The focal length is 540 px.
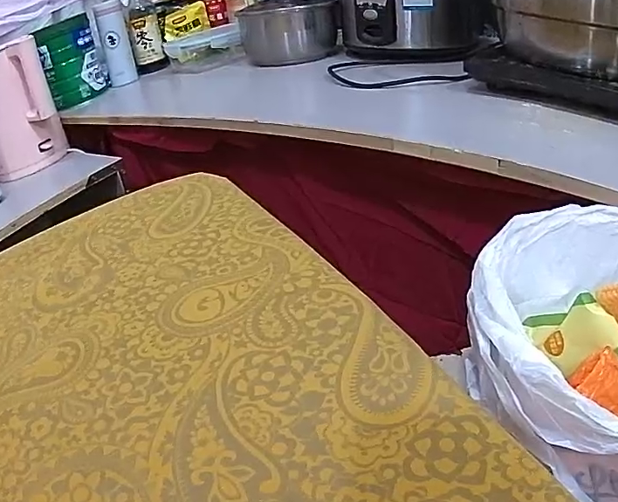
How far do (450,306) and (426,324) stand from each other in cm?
6.0

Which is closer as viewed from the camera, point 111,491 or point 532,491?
point 532,491

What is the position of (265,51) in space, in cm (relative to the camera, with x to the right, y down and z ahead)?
(-7.9, -36.5, 92.5)

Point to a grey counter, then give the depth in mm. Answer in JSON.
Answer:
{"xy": [506, 122], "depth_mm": 562}

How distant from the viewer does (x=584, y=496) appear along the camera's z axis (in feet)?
0.82

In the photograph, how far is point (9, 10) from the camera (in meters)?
0.91

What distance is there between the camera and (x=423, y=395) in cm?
28.1

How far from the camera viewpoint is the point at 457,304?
0.74 metres

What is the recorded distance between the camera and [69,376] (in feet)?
1.11

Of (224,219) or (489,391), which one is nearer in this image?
(489,391)

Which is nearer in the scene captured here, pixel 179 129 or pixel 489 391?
pixel 489 391

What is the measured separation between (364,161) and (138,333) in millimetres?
418

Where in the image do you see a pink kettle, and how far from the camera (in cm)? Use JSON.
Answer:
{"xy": [17, 109], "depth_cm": 80.9}

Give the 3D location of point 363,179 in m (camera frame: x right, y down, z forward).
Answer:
(0.071, -0.097, 0.713)

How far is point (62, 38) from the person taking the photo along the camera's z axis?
92.6 cm

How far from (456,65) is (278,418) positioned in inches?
27.72

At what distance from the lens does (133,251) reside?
473mm

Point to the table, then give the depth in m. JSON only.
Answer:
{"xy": [0, 436], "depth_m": 0.298}

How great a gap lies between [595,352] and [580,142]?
26.8 cm

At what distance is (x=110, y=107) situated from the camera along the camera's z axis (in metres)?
0.90
